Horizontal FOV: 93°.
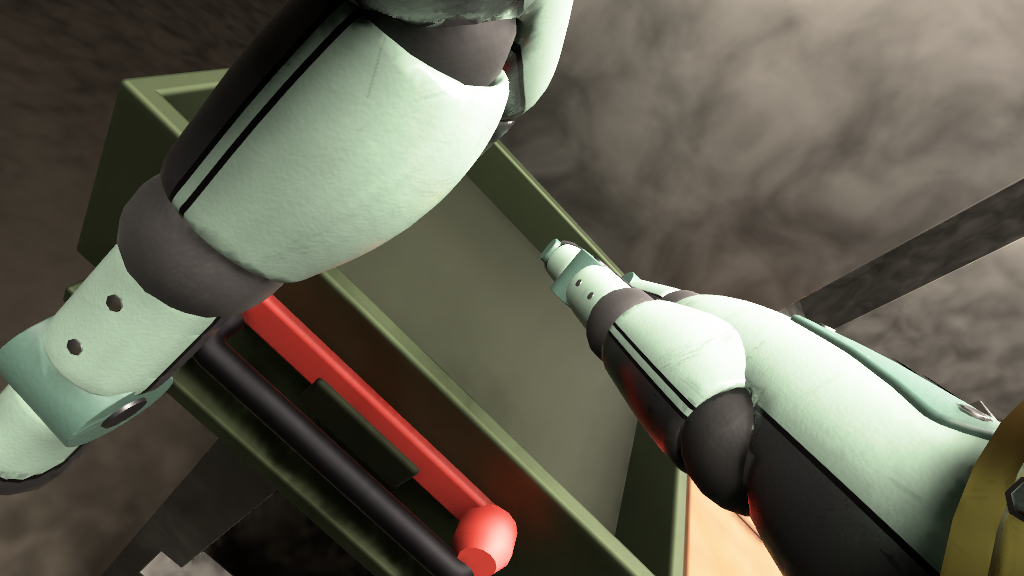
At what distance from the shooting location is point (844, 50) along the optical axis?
277mm

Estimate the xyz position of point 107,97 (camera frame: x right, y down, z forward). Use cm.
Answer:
(-90.9, -42.8, 109.8)

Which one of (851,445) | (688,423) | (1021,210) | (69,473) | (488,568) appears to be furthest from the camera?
(1021,210)

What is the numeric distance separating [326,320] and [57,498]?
83.9 centimetres

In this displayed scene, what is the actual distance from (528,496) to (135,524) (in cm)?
85.0

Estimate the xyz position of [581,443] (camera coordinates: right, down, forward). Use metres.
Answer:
(0.035, 0.079, 0.248)

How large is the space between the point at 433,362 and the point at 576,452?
0.11 m

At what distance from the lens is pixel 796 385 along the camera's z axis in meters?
0.07

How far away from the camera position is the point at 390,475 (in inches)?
7.14

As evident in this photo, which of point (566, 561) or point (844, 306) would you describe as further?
point (844, 306)

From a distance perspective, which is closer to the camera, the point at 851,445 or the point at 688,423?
the point at 851,445

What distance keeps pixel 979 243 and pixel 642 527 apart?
50.80 inches

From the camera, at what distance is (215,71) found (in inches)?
6.86

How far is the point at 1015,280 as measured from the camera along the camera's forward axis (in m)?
1.03

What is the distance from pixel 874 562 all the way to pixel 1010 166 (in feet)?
1.15

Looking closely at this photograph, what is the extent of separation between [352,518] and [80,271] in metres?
0.95

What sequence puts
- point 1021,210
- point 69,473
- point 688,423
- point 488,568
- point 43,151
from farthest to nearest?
point 1021,210, point 43,151, point 69,473, point 488,568, point 688,423

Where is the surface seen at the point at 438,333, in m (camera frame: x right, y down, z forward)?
(-0.034, 0.021, 0.224)

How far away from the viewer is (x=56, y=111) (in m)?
1.00

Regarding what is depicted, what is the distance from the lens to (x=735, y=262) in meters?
0.35

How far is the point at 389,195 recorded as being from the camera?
5.3 cm

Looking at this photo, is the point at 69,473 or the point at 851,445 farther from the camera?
the point at 69,473

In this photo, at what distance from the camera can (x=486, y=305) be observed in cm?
25.7
